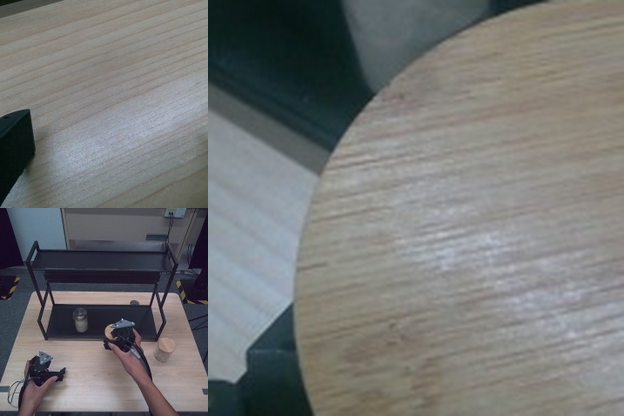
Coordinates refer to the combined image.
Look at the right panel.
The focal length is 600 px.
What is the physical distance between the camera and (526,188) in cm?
5.5

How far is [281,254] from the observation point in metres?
0.238

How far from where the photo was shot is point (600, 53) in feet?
0.198

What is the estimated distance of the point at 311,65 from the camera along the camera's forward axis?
27.4cm

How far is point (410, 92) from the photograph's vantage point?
0.206 ft

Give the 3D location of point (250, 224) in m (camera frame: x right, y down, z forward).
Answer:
(-0.061, 0.007, 0.249)

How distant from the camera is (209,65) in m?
0.281

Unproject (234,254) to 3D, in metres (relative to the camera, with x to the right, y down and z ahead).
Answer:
(-0.065, 0.018, 0.242)

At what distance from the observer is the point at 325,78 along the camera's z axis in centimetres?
26.9

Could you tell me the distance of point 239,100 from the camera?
267 mm

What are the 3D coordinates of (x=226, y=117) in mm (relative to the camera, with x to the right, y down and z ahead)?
(-79, -39, 282)

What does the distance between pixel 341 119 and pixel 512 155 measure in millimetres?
203

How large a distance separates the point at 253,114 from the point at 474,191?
23.9cm

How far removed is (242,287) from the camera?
0.765ft

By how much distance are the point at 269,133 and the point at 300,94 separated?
0.86 inches
